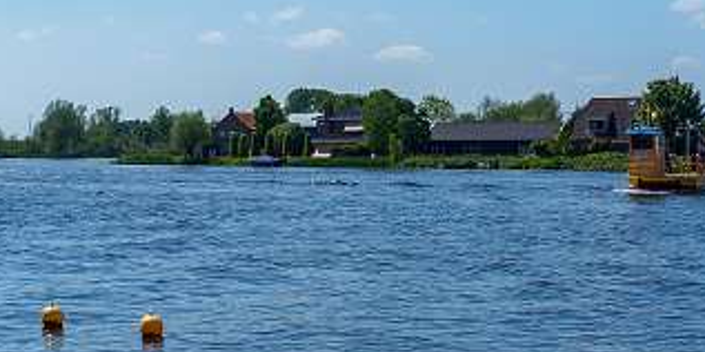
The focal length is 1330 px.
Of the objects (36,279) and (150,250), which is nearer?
(36,279)

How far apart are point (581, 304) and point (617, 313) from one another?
1.96m

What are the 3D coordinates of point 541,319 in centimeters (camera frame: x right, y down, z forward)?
(471, 358, 3292)

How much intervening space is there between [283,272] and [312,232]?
2030cm

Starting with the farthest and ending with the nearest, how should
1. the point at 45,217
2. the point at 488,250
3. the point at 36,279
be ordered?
the point at 45,217 → the point at 488,250 → the point at 36,279

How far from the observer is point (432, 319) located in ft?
108

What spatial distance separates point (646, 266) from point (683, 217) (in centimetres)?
2976

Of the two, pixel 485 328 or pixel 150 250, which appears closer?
pixel 485 328

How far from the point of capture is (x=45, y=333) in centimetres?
3055

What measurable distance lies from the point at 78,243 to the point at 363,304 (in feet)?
80.4

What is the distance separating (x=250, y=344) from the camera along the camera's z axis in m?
28.8

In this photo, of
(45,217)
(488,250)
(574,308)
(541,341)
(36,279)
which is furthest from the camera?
(45,217)

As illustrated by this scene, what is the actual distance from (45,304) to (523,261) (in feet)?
64.0

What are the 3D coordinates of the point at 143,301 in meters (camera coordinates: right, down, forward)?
(-5.76, 3.47, 36.66)

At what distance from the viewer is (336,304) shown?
36.1 metres

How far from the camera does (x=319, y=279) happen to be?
42.8m

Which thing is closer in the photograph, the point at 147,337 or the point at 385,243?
the point at 147,337

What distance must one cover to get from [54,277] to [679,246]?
2697 cm

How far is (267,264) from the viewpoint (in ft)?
159

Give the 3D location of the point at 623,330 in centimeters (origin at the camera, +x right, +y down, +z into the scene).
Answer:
(642, 366, 3120)

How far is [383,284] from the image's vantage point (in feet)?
136

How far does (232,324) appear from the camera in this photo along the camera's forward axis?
31996 mm

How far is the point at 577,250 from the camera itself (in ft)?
179
